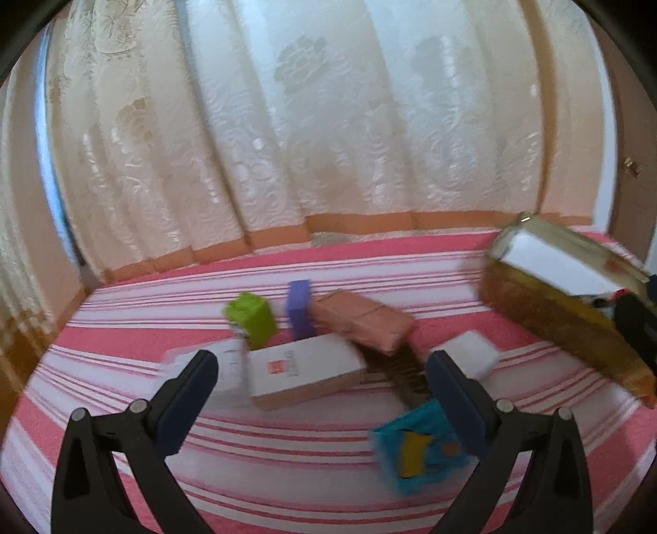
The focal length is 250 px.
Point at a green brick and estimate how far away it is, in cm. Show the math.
Position in the image: (249, 310)
Edges: (237, 297), (270, 337)
Apparent size = sqrt((270 - 237)^2 + (337 - 297)^2) = 52 px
Actual size: about 4.6 cm
Depth = focal length * actual size / apparent size = 250 * 4.6 / 52 = 22.1 cm
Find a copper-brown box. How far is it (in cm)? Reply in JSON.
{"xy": [359, 318], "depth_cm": 17.5}
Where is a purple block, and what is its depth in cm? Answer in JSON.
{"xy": [299, 288], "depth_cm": 21.9}
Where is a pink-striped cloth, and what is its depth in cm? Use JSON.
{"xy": [299, 468], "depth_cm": 12.4}
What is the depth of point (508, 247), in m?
0.282
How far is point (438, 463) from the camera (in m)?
0.089
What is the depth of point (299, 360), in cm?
16.8
